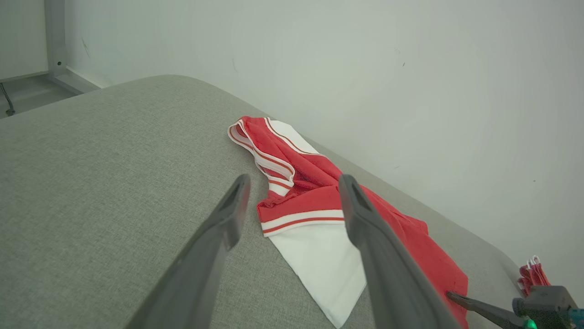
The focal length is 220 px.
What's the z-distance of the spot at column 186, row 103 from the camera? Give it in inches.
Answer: 14.4 inches.
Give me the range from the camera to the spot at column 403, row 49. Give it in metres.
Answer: 0.528 metres.
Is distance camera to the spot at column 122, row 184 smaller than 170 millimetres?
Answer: No.
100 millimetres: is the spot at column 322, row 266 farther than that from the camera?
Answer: Yes.
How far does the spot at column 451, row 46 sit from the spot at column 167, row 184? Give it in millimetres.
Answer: 647 millimetres.
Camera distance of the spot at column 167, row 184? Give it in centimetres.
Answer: 23.1 centimetres.
